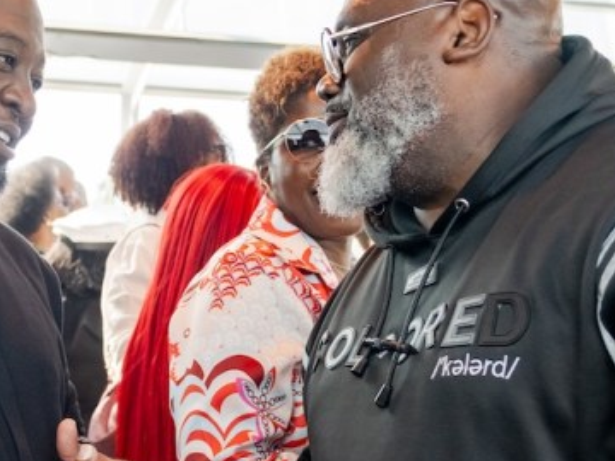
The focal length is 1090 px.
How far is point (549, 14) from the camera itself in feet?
5.17

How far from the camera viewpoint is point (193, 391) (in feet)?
6.65

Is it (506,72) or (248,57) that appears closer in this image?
(506,72)

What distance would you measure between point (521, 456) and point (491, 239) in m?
0.29

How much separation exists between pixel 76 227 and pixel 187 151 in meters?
0.82

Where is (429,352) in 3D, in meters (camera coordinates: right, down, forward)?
(0.15, 0.15, 1.37)

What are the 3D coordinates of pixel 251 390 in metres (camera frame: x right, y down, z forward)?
(-0.10, 0.30, 2.00)

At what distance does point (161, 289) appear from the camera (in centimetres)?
247

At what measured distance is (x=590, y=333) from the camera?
121 cm

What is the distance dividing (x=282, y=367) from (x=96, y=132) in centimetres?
552

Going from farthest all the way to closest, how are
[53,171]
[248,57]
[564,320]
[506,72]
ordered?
1. [248,57]
2. [53,171]
3. [506,72]
4. [564,320]

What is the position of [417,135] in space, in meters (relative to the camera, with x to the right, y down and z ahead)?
(0.15, -0.13, 1.57)

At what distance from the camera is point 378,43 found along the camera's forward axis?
161 cm

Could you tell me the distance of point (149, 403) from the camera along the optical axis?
240 centimetres

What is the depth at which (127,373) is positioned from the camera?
8.00 ft

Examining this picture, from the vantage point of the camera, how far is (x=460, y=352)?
1316 millimetres

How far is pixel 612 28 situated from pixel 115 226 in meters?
4.38

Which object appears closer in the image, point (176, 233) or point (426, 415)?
point (426, 415)

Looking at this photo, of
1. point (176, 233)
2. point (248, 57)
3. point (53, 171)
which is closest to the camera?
point (176, 233)

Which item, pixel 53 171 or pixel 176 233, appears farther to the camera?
pixel 53 171

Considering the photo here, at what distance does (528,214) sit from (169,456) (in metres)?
1.28

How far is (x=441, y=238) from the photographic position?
152 centimetres

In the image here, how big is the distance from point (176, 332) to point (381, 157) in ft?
2.35
